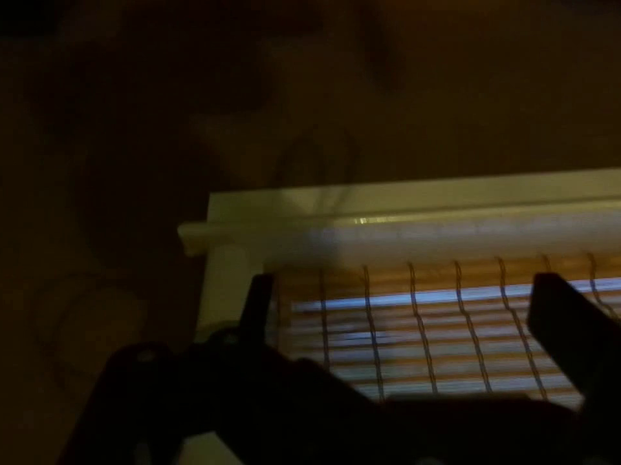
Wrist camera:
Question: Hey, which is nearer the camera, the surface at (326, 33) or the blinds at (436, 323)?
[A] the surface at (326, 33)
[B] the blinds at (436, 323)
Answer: B

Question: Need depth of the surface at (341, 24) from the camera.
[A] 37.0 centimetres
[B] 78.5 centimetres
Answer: B

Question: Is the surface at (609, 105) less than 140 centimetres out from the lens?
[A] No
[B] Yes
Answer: B

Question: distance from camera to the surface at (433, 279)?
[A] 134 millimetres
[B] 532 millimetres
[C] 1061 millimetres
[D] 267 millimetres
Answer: B

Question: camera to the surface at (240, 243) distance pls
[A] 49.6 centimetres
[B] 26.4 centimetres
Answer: A

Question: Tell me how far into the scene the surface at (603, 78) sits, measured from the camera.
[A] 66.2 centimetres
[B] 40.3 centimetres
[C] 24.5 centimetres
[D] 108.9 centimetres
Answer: A

